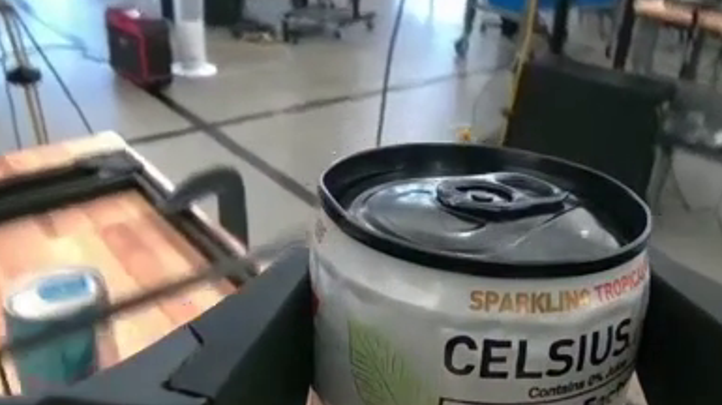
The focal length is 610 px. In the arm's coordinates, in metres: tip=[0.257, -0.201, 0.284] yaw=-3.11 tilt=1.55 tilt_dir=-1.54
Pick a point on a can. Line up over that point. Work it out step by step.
Can: at (482, 274)
Spot straight below the gripper: (480, 270)
Offset right in the picture: about -0.004 m
Offset up in the picture: about -0.029 m
Picture right, in the arm's axes = (cos(yaw), sin(yaw)) = (cos(-3.11), sin(-3.11)) = (-1.000, -0.032)
Picture up, in the arm's axes = (-sin(yaw), cos(yaw)) = (0.032, -1.000)
Move = offset right * picture right + offset up * picture up = -0.004 * (-1.000, -0.032) + (-0.029) * (0.032, -1.000) = (0.003, 0.029) m
Target = tip + move = (0.257, -0.201) + (0.003, 0.029) = (0.260, -0.172) m
Distance to move = sqrt(0.003^2 + 0.029^2) = 0.029 m
Lined up already (within 0.02 m)? 0.029 >= 0.02, so no
